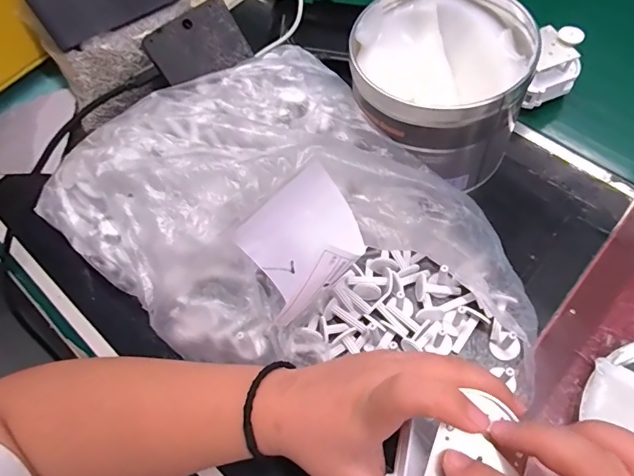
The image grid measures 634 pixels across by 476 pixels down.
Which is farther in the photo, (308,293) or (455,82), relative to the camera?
(455,82)

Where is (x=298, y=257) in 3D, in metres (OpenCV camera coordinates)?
(-0.012, 0.014, 0.301)

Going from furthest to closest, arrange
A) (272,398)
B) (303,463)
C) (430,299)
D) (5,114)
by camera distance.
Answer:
(5,114) > (430,299) > (272,398) > (303,463)

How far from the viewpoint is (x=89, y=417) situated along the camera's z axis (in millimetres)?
258

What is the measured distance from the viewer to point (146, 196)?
300 mm

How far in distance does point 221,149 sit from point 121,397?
6.92 inches

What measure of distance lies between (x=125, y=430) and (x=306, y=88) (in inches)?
10.50

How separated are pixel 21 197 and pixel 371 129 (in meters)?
0.330

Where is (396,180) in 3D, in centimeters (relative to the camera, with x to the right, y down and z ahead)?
(5.1, -3.6, 27.6)

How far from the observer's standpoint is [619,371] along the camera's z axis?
259 millimetres

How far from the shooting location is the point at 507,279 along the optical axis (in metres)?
0.284

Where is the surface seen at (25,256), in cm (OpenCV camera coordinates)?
(-24.7, 1.7, 39.5)

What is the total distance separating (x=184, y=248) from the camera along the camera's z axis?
290mm

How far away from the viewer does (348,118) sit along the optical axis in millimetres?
327

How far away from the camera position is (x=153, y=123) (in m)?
0.348

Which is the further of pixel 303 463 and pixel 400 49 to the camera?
pixel 400 49

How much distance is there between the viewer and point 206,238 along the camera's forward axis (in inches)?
11.37

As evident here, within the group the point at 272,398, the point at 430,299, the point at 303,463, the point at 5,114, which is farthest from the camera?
the point at 5,114

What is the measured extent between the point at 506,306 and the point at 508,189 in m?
0.108

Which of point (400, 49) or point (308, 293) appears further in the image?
point (400, 49)

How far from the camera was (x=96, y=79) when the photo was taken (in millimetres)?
419

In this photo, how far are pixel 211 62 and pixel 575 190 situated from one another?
1.075 ft

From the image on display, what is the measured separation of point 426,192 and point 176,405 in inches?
8.07
